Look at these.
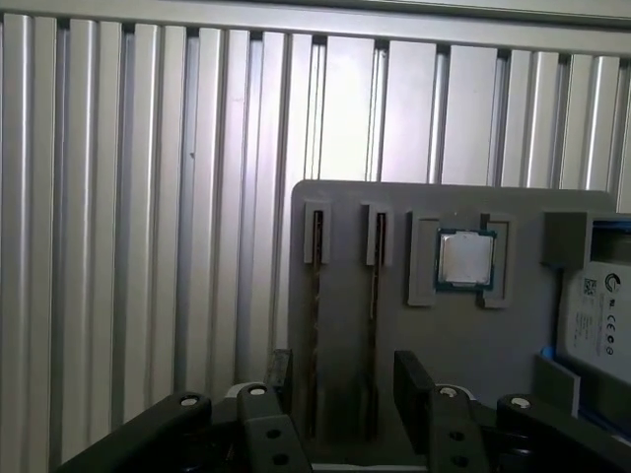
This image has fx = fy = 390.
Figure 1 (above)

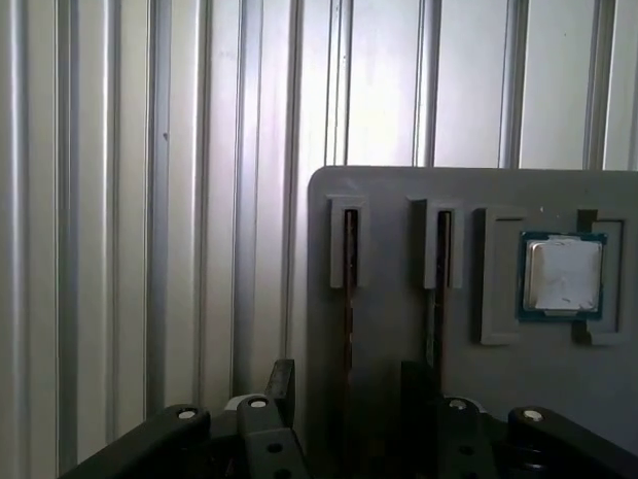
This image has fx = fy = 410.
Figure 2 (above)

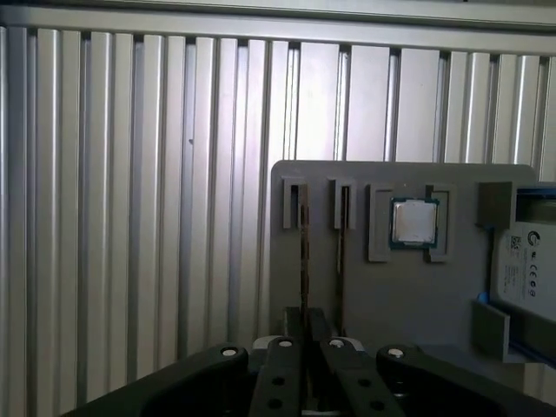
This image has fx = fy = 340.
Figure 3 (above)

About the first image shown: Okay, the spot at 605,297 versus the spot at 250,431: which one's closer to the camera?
The spot at 250,431.

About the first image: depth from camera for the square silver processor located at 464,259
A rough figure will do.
Approximately 23 cm.

